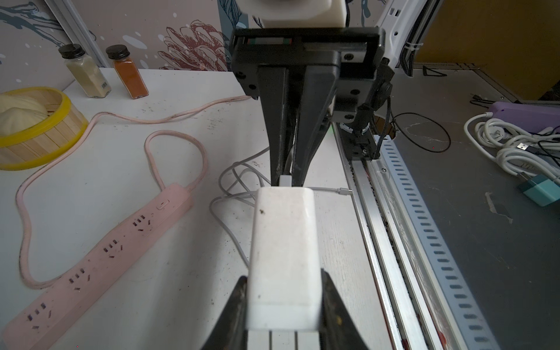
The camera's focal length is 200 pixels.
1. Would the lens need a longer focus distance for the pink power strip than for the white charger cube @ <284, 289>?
Yes
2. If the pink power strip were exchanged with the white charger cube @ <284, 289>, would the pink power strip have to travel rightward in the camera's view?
Yes
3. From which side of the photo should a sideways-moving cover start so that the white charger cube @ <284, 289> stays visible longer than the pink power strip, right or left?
Left
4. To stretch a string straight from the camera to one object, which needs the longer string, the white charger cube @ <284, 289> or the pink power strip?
The pink power strip
